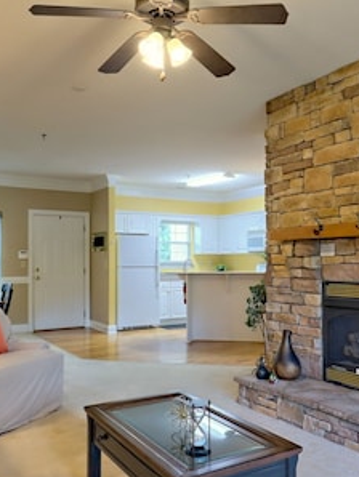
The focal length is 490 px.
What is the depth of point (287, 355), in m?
3.777
